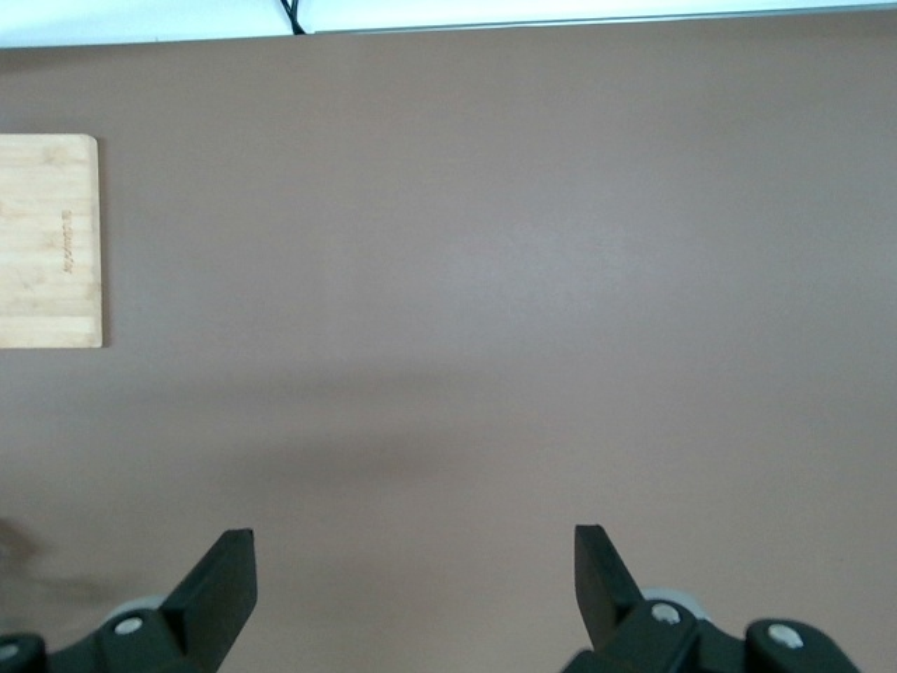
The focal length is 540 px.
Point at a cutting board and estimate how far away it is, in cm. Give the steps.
Location: (51, 286)
Edge pixels: (51, 135), (51, 347)
Size in the image = 347 - 135 = 212 px
Physical size ≈ 23.9 cm
Depth = focal length × physical size / size in the image = 540 × 23.9 / 212 = 60.9 cm
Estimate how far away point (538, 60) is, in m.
0.60
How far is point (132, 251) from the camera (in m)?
0.62
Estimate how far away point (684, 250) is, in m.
0.61
